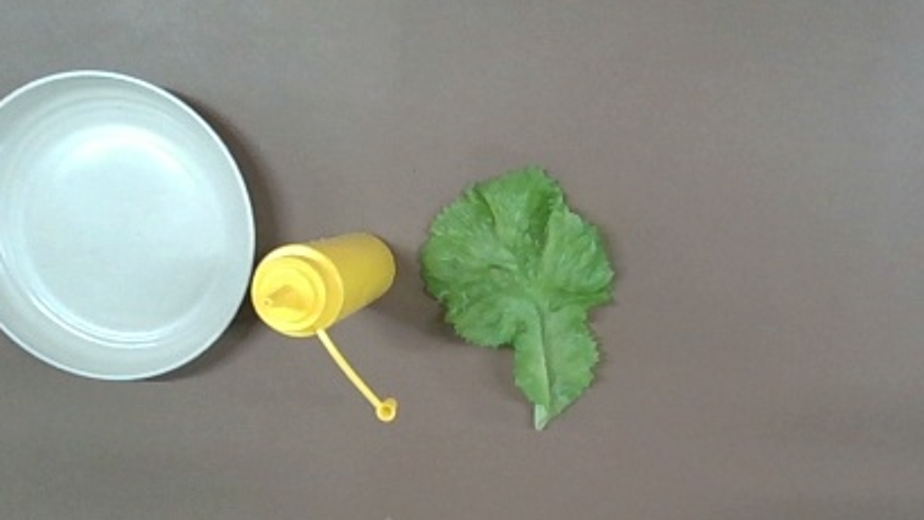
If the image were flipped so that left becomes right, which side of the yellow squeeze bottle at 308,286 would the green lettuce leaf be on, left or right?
Left.

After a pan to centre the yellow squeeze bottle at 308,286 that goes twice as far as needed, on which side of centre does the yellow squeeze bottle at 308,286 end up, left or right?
Right.

